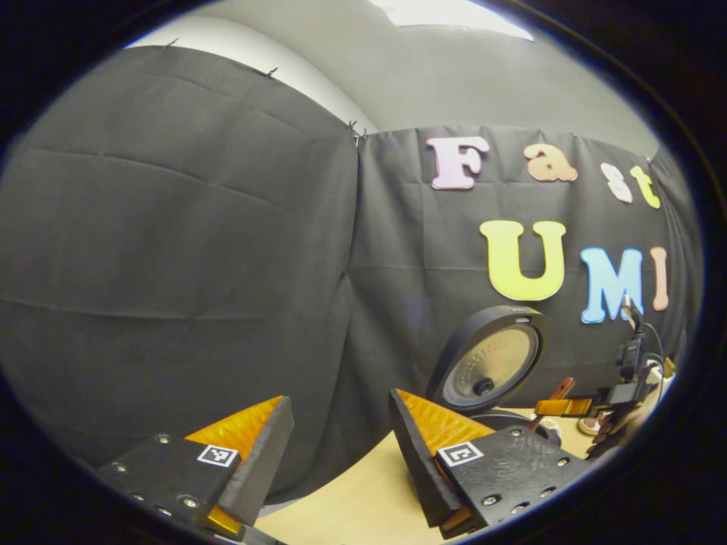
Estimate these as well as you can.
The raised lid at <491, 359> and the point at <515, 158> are 41.6 in apart.
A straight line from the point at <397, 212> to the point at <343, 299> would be 19.6 in long.
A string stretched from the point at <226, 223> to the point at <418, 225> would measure 29.1 in.
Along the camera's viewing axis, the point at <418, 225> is 39.1 in out.
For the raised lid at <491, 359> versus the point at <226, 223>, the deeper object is the point at <226, 223>.
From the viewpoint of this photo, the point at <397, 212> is 41.3 in away.
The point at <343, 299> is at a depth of 39.3 in.
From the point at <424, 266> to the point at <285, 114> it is 37.2 in.
